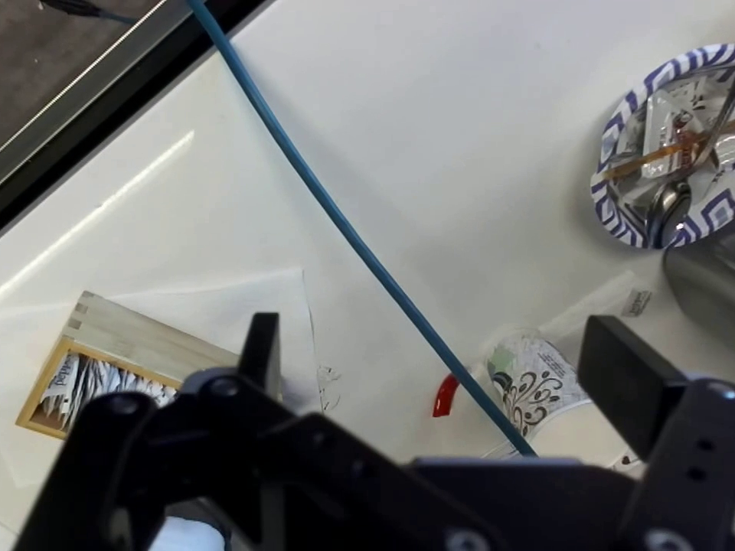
> Say the depth of the spot at pixel (65, 130). No need to be exact.
Roughly 39 cm.
> How far off is the spot at pixel (113, 291) from whoever took this picture? No need to be exact.
42 cm or so.
> depth check: the spot at pixel (445, 306) beyond the spot at pixel (71, 69)? Yes or no?
No.
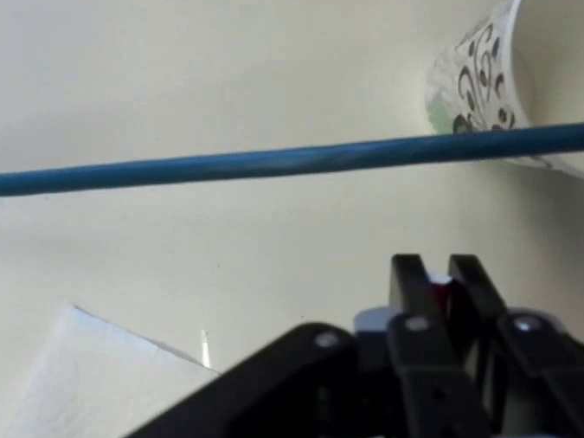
> Say the depth of the spot at pixel (366, 366). No need to be exact.
Roughly 12 cm.
> How far off is the spot at pixel (128, 238) from whoever took this picture? No need to be exact.
30 cm or so.
> depth check: the spot at pixel (330, 266) beyond the spot at pixel (170, 170)? Yes or no?
Yes.
